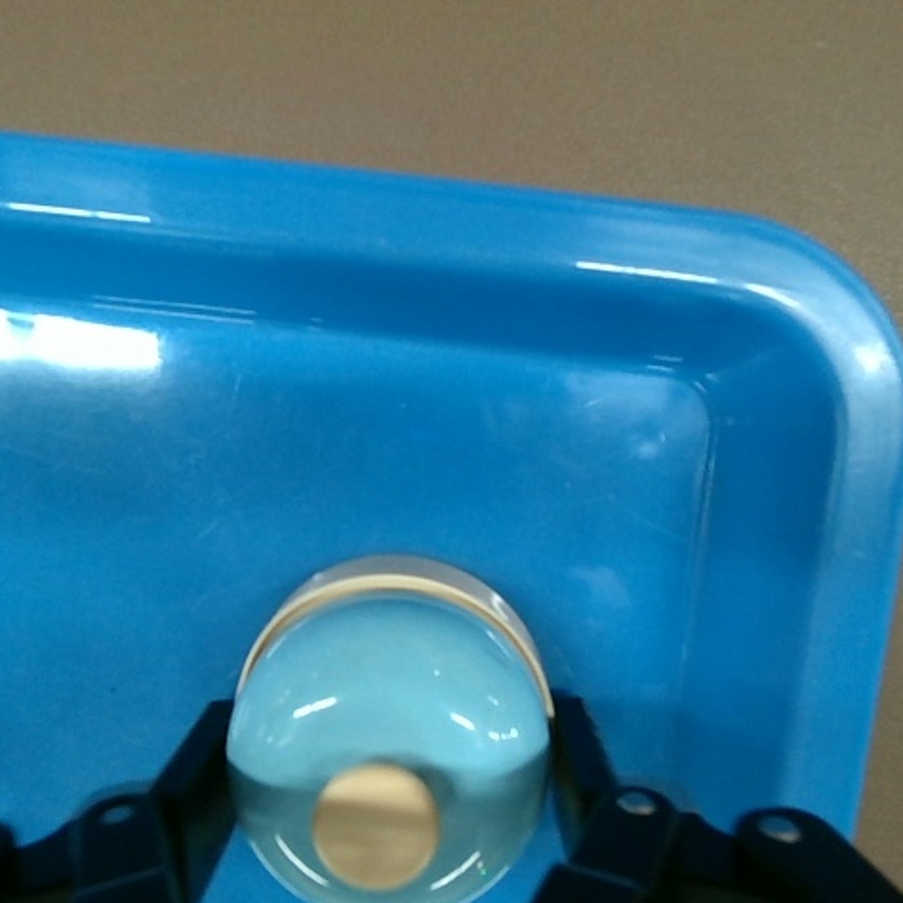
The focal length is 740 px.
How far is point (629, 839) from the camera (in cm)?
10.3
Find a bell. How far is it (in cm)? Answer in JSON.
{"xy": [395, 736], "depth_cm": 12.0}
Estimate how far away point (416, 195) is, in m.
0.116
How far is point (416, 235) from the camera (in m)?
0.117
